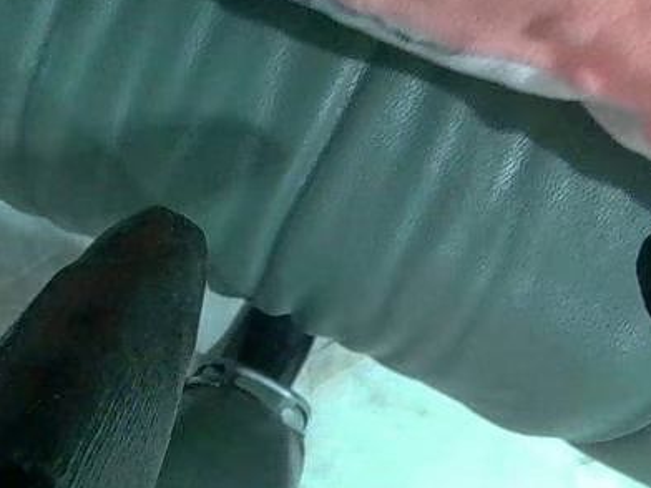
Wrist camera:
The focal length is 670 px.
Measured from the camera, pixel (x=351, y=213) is 9 inches away.
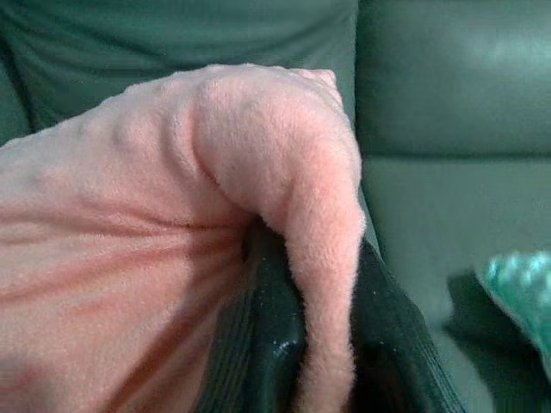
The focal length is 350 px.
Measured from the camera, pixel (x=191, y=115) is 4 inches away.
